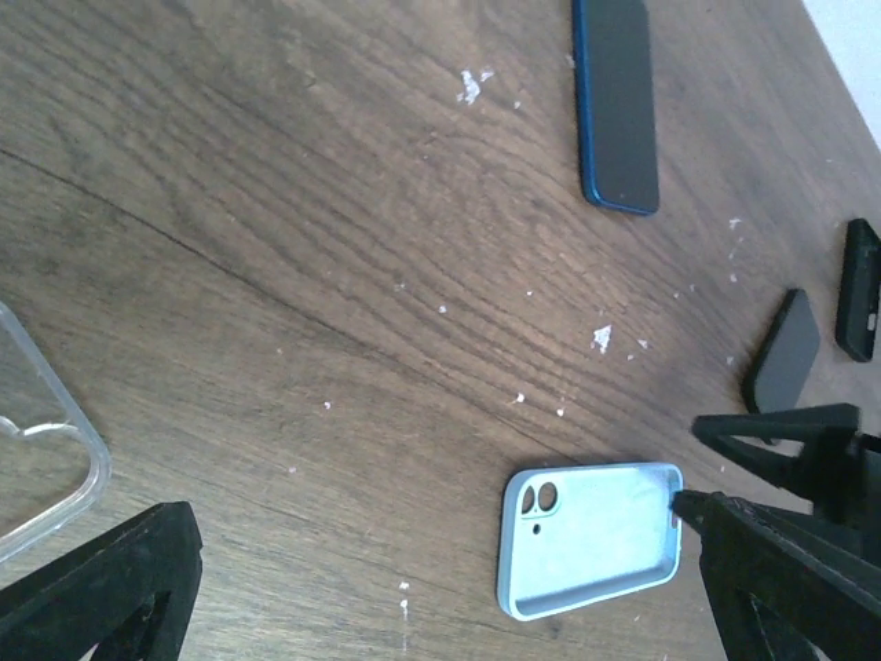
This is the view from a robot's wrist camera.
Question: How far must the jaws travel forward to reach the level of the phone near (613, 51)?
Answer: 305 millimetres

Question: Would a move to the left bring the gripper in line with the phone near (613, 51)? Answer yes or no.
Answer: no

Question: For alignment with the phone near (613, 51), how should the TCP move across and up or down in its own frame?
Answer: 103 millimetres right; 92 millimetres up

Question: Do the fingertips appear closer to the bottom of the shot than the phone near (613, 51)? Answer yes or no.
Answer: yes

